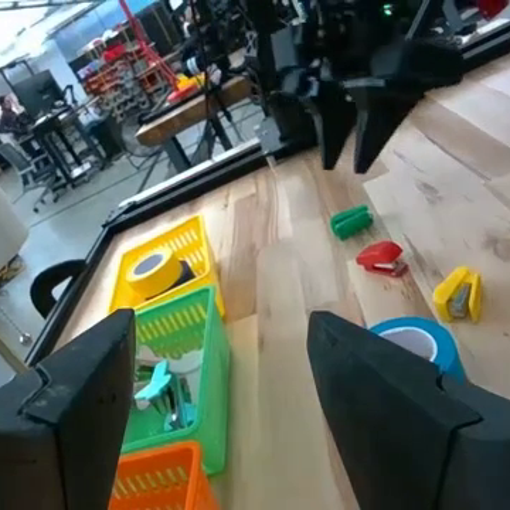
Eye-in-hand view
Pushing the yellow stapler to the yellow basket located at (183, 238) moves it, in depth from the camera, farther
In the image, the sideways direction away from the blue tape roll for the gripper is left.
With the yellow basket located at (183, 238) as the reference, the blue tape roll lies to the right in the picture.
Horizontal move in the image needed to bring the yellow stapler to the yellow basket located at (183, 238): left.
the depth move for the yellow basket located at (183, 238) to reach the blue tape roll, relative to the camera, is closer
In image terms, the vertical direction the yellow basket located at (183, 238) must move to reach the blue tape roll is down.
